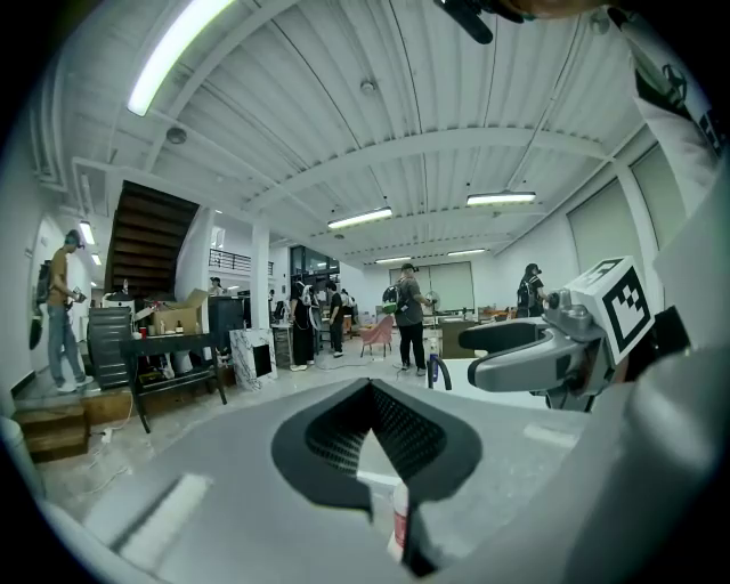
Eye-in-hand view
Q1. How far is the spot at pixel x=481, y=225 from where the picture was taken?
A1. 3.59 metres

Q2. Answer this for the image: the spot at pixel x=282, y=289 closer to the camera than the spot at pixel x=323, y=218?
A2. No

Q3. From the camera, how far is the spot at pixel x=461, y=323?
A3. 2.22 metres

